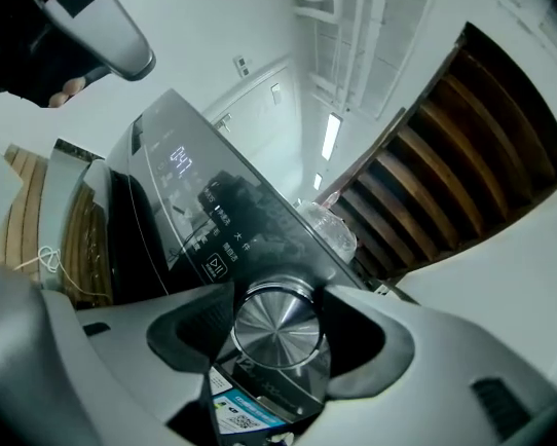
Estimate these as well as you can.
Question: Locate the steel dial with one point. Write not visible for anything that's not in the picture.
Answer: (279,327)

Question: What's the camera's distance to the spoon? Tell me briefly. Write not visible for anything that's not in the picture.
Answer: not visible

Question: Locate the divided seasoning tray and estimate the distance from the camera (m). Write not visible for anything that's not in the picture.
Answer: not visible

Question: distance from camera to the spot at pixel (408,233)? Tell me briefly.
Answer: 1.263 m, roughly.

